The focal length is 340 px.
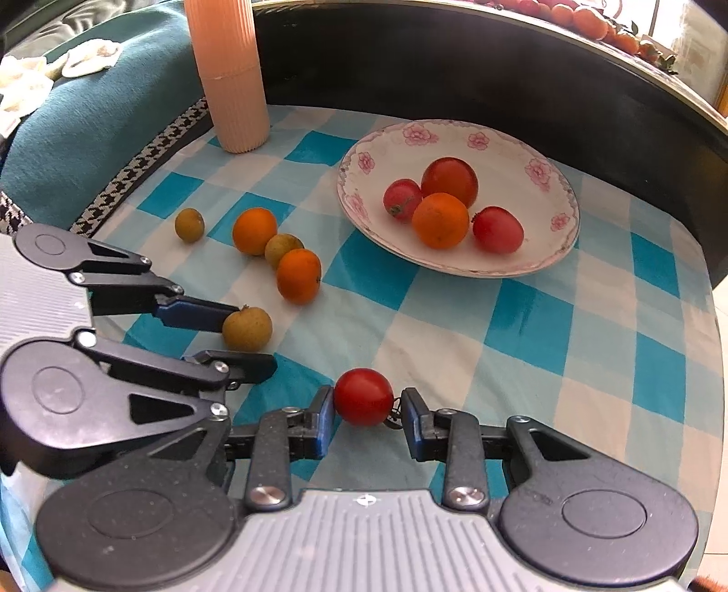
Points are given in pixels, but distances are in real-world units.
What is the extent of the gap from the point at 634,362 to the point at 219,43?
0.393m

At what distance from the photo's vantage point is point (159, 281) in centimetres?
14.9

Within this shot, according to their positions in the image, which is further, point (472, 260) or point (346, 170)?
point (346, 170)

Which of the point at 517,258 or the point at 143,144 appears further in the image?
the point at 143,144

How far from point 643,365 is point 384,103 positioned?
1.087ft

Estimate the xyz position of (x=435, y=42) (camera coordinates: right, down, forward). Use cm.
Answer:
(6.1, -23.8, 21.9)

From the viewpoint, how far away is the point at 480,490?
0.059 m

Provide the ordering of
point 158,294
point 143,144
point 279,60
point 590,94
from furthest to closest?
point 279,60, point 143,144, point 590,94, point 158,294

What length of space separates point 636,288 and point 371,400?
0.224m

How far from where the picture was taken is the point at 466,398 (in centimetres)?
17.2

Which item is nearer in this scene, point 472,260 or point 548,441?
point 548,441

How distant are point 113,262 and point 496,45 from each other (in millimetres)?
312

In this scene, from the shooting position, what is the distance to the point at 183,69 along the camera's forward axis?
0.806 feet

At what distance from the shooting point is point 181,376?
0.365ft

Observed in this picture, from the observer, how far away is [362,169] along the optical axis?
0.241m

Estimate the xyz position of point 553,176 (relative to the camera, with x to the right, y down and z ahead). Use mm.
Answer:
(149, -111, 223)

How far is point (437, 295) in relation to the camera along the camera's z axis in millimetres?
206

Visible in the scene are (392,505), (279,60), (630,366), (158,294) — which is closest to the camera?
(392,505)

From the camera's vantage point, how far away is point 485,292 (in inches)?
8.09

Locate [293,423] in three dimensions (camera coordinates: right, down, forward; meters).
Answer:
(-0.022, 0.033, 0.100)

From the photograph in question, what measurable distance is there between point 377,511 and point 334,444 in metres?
0.114

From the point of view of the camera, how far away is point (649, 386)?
0.160 metres

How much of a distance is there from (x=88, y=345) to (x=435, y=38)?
12.66 inches
